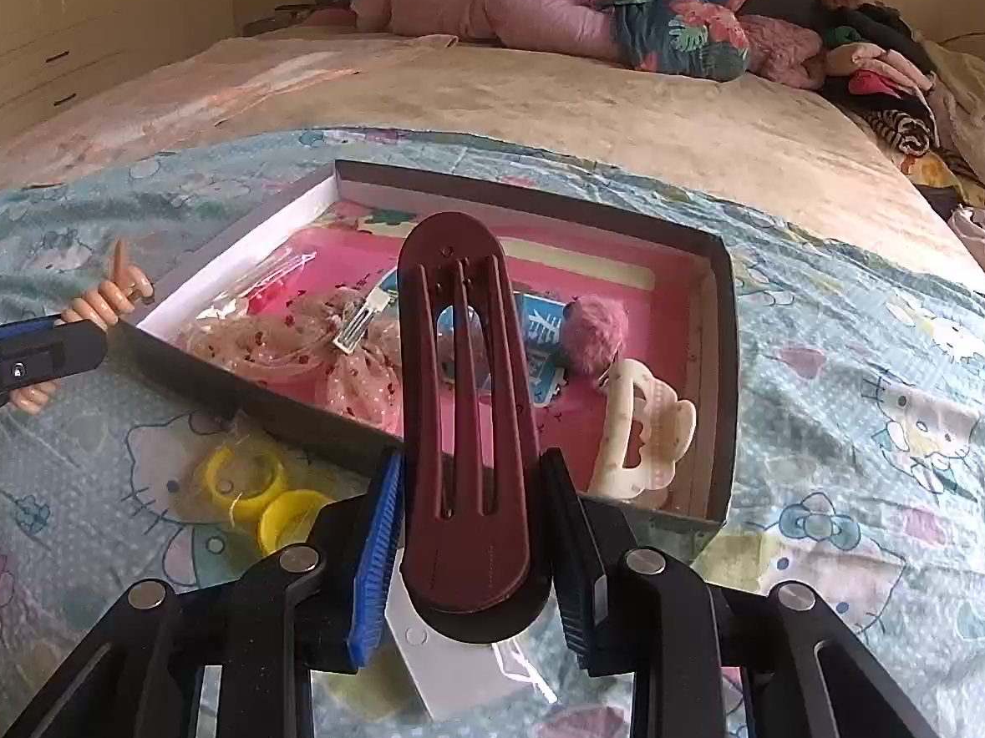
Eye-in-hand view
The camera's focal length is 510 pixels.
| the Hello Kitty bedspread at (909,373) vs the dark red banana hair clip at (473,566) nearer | the dark red banana hair clip |
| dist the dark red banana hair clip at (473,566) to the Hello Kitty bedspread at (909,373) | 35.5 centimetres |
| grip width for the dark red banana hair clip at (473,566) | 3.0 centimetres |
